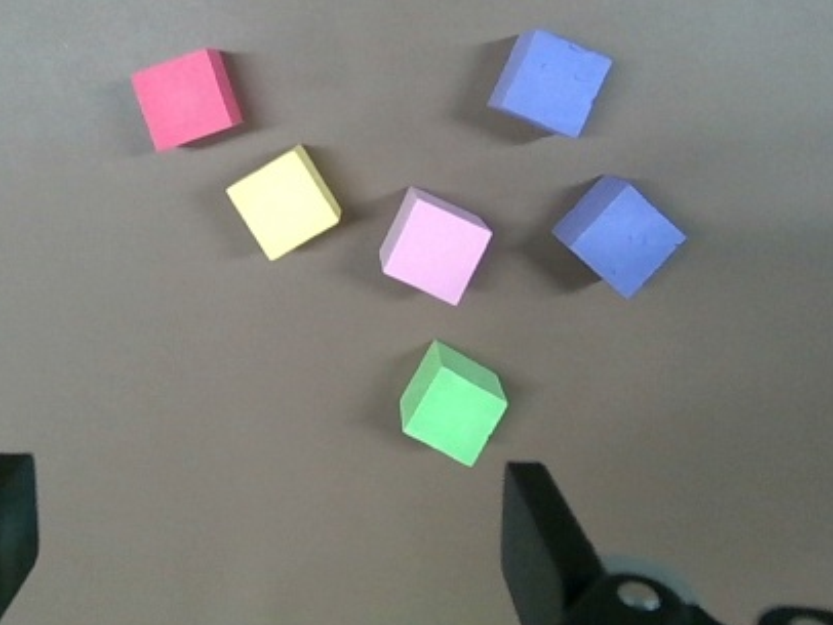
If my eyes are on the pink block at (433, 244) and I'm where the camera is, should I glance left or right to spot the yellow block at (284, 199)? left
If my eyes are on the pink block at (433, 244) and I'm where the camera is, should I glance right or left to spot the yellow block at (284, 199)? left
